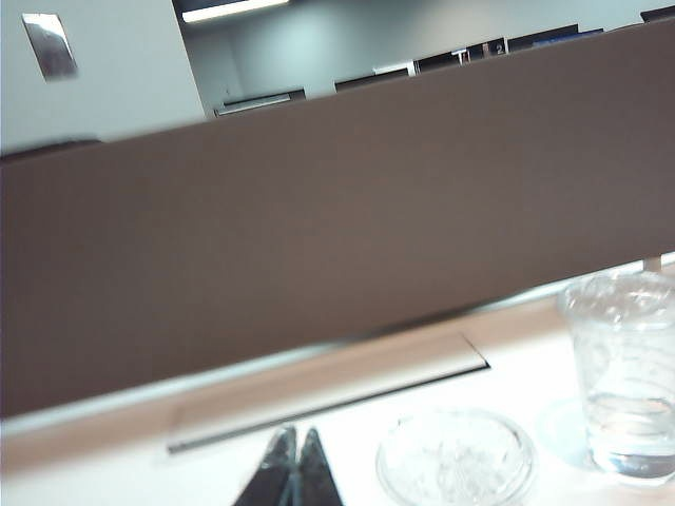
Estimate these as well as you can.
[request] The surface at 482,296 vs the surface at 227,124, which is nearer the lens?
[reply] the surface at 227,124
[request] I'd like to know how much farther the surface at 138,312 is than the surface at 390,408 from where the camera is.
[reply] approximately 9.3cm
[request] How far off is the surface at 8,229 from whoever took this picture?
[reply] approximately 56.4cm
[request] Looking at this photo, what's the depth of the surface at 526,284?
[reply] approximately 68.5cm
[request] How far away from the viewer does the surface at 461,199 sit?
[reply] approximately 63.1cm
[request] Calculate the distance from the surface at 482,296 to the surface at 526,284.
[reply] approximately 6.6cm
